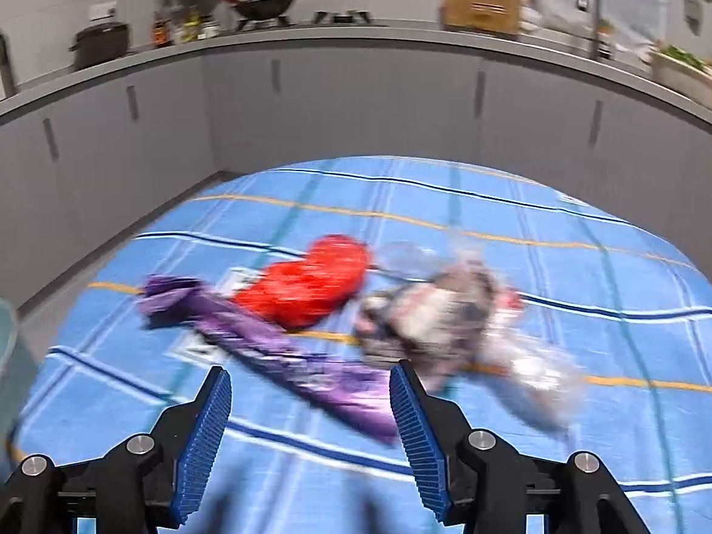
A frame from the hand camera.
the grey kitchen counter at (342, 36)–the blue checked tablecloth at (605, 431) distance (inches): 57
Euclidean the red wrapper at (311, 283)–the purple wrapper at (275, 353) (inches): 2
farther from viewpoint the grey kitchen counter at (342, 36) vs the red wrapper at (311, 283): grey kitchen counter
the red wrapper at (311, 283) width estimate (inches): 2
the blue checked tablecloth at (605, 431) distance from viewpoint (inches): 6
